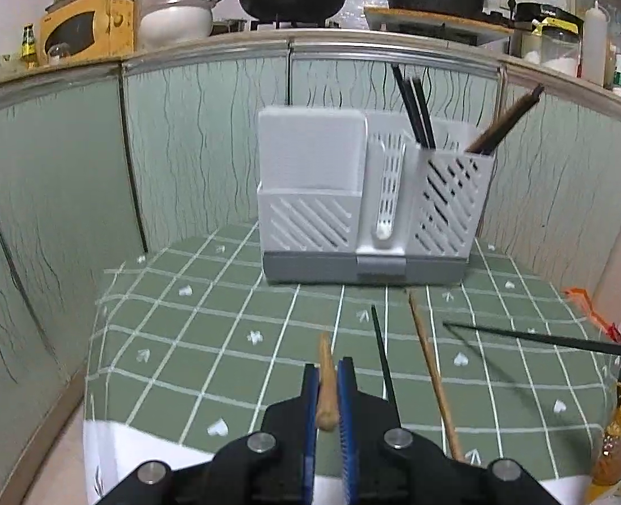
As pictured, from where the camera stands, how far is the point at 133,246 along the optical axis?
3.049 feet

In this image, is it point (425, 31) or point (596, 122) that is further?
point (425, 31)

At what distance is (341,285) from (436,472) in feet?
1.09

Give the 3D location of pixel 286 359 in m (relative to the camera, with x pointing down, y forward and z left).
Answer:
(0.093, 0.293, 0.021)

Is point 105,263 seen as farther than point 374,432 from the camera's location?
Yes

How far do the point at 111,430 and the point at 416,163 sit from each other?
0.36 metres

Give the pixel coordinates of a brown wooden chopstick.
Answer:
(326, 388)

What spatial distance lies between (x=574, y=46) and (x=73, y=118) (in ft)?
3.83

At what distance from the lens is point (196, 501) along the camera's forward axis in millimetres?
58

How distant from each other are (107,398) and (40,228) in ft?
1.78

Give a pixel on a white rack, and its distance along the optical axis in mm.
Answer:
(370, 209), 355 mm

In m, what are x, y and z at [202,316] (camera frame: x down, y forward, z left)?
(0.063, 0.340, 0.111)

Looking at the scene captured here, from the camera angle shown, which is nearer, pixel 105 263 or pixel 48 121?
pixel 48 121

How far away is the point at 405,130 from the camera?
38.0 centimetres

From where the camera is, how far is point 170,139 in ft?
2.63

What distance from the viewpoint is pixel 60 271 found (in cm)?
64.2

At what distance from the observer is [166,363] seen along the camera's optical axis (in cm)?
28.4

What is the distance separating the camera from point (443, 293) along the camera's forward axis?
15.07 inches

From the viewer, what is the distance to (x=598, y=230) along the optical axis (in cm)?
67.1

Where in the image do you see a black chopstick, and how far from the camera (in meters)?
(385, 363), 0.287 meters
